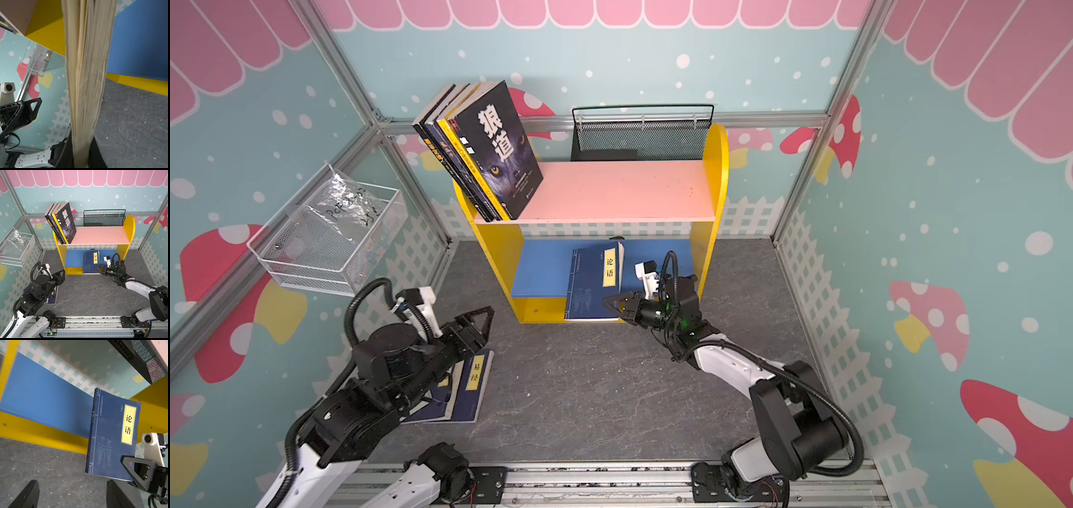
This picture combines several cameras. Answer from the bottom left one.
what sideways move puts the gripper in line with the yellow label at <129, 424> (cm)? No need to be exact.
15 centimetres right

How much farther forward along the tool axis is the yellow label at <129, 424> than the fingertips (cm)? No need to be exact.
20 centimetres

